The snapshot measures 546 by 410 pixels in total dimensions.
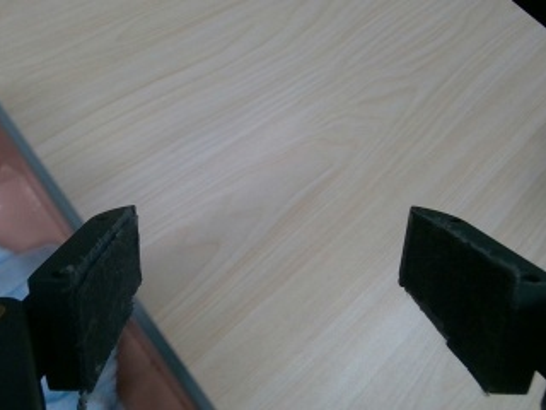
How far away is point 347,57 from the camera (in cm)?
35.4

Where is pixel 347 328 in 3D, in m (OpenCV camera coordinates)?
(0.048, 0.082, 0.250)

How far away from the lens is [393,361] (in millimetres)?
250

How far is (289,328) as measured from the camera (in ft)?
0.79

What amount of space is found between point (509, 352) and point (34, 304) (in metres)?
0.09

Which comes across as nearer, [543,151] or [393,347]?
[393,347]

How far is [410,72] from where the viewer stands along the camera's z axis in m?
0.37

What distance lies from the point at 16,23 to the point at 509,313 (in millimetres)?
360

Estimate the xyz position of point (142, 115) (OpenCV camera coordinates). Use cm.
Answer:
(-9.9, -6.8, 27.3)

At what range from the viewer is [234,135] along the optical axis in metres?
0.29

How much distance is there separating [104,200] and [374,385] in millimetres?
213

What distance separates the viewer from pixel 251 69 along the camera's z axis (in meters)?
0.32

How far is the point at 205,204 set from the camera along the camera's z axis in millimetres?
258

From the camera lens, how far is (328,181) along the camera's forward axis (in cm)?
29.3

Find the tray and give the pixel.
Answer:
(12,154)

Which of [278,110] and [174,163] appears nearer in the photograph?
[174,163]

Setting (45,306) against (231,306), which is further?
(231,306)

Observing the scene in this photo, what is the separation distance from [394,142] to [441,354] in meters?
0.17
